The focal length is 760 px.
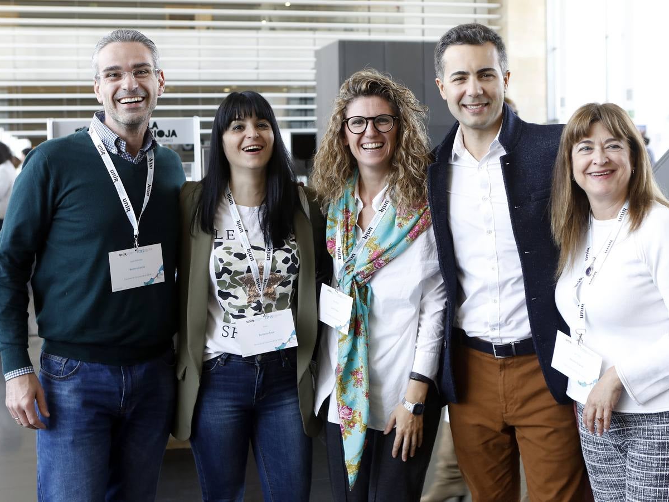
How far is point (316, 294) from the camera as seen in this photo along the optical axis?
2.22m

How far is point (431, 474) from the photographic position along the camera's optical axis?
3.78 metres

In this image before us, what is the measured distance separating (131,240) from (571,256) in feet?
3.88

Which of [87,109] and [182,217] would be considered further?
[87,109]

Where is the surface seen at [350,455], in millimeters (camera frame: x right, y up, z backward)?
(44, -566, -2088)

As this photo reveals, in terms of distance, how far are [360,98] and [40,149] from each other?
877 millimetres

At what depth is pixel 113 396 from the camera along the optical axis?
2.07m

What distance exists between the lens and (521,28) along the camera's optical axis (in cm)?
1402

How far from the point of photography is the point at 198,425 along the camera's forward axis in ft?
7.19

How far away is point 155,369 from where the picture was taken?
7.05 ft

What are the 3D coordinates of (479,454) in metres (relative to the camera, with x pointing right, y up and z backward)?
(0.43, -0.60, -2.21)

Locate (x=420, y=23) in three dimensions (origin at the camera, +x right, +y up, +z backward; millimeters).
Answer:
(1615, 4257, -14113)

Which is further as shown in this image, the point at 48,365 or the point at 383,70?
the point at 383,70

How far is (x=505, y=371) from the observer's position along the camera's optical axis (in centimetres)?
211

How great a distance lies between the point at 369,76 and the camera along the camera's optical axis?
2162 millimetres

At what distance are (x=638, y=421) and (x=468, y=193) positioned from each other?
762 mm

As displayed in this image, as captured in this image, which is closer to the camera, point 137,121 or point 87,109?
point 137,121

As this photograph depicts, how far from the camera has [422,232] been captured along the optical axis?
2.14 metres

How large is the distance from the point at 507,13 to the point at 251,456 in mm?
11850

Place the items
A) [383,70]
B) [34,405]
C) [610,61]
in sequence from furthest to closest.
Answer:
[610,61] > [383,70] > [34,405]

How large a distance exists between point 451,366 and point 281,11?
12651 millimetres

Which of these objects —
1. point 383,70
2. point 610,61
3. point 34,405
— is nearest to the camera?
point 34,405

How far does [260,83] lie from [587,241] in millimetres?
12431
